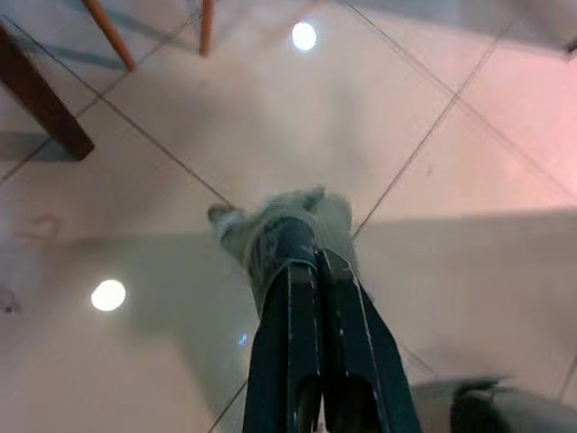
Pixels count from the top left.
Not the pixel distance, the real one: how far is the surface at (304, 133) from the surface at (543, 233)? About 62.5 cm.
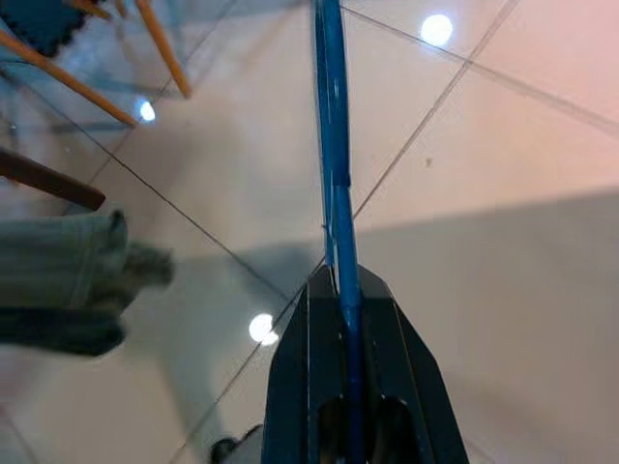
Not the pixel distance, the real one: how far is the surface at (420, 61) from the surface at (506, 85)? About 18.0 cm.
